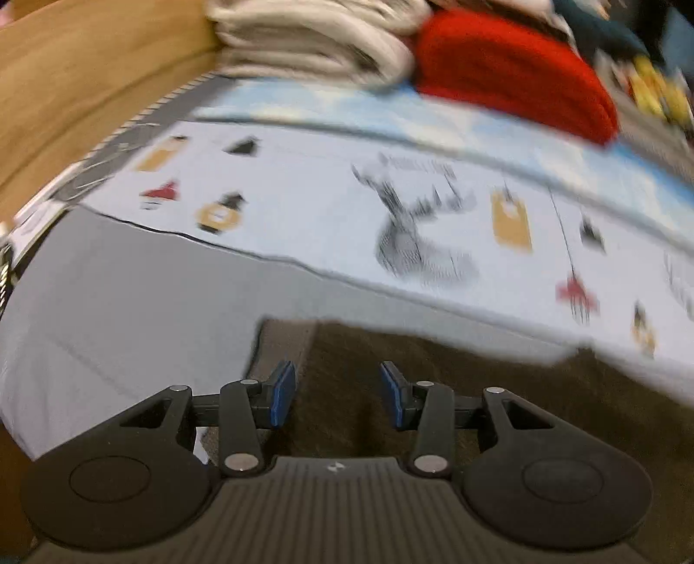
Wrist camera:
Prompt: Tell me how far into the scene the surface at 512,188 sits, measured from the camera. Answer in millimetres. Roughly is fine. Reply in plain English.
Response: About 471 millimetres.

Prompt: From this vantage point, how far off is the surface at 463,188? Answer in millimetres. Roughly is fine. Reply in plain English.
Response: Depth: 456 millimetres.

Prompt: how far between the surface at 133,277 and the surface at 512,188
Answer in millimetres. Roughly is fine. Reply in plain English.
Response: Roughly 579 millimetres in a straight line.

Prompt: The surface at 204,208 or the surface at 545,332: which one is farther away from the camera? Reply in plain English.
Response: Looks like the surface at 204,208.

Prompt: How far away from the viewer does the surface at 286,316 sit? Answer in millimetres. Roughly is fine. Reply in plain English.
Response: Roughly 315 millimetres from the viewpoint.

Prompt: The surface at 163,301 is how far from the camera? Answer in millimetres. Roughly is fine. Reply in plain English.
Response: Somewhere near 319 millimetres.

Prompt: What's the depth of the surface at 133,277 in this frame? Answer in millimetres. Roughly is fine. Reply in plain English.
Response: Looks like 337 millimetres.

